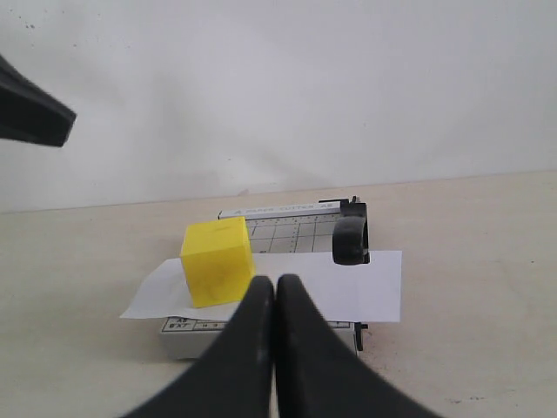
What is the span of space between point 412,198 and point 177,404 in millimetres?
596

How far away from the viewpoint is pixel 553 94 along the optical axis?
57.5cm

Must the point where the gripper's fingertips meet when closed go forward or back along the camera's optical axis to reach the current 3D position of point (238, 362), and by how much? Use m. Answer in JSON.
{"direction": "back", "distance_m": 0.045}

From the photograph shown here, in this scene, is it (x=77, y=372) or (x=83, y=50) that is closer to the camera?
(x=77, y=372)

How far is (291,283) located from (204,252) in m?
0.290

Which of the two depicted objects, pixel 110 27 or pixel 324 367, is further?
pixel 110 27

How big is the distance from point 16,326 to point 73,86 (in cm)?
38.1

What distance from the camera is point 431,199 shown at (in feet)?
1.990

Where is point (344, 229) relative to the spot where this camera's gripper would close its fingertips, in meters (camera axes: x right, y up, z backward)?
(0.040, 0.010, -0.130)

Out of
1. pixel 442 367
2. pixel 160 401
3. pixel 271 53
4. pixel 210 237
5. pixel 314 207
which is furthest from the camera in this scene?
pixel 271 53

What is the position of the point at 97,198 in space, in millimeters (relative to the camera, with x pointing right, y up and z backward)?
(-332, -14, -795)

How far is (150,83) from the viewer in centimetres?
67.4

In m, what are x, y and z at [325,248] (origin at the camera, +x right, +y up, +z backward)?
(0.053, -0.063, -0.470)

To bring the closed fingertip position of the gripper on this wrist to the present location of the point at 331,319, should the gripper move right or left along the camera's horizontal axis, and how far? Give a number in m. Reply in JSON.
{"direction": "right", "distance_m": 0.047}

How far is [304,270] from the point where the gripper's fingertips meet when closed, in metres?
0.323

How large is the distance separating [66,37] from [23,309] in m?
0.405

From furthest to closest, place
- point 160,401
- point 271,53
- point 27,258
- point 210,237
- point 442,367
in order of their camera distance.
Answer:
1. point 27,258
2. point 271,53
3. point 210,237
4. point 442,367
5. point 160,401

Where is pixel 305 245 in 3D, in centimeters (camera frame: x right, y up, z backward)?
(3.1, -6.1, -48.5)

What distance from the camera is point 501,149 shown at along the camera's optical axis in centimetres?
61.9

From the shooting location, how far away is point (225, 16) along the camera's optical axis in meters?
0.606

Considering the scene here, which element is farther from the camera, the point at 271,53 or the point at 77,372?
the point at 271,53

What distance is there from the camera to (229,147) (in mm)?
698

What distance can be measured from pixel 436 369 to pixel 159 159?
1.779 feet

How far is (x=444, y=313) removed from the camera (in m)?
0.406

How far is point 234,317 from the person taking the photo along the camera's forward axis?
3.60 inches

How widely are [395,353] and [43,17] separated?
2.216ft

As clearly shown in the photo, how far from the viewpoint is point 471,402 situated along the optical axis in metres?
0.320
